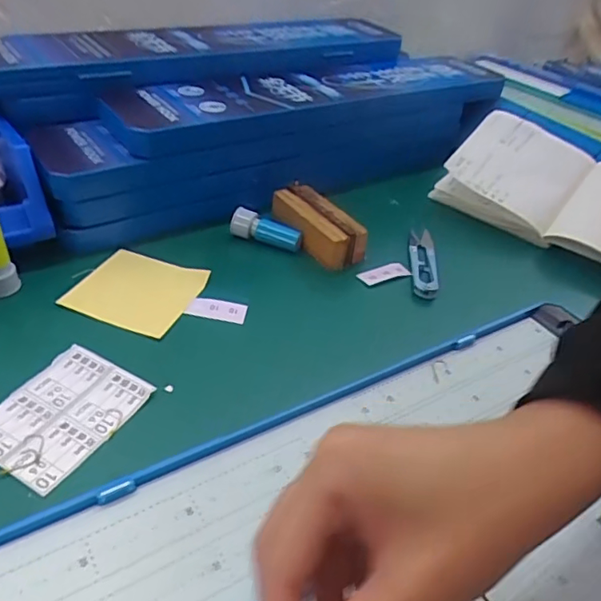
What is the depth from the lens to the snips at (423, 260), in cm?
47.6
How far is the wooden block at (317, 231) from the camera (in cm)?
48.1
